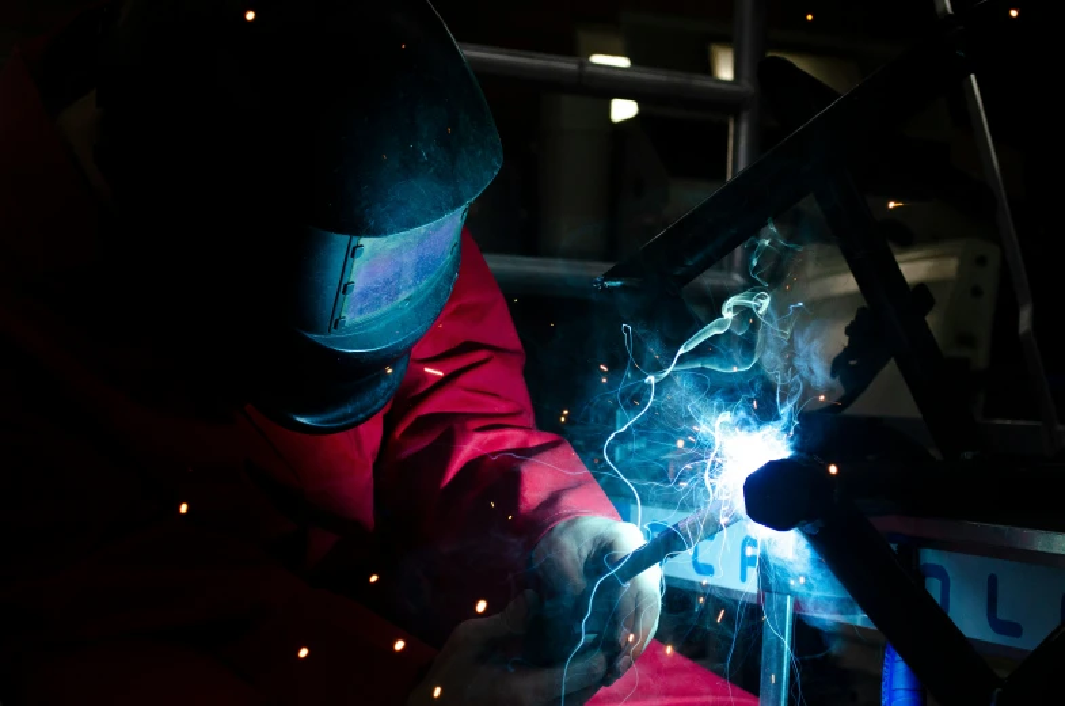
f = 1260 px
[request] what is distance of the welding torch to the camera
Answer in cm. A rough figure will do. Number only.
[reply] 87
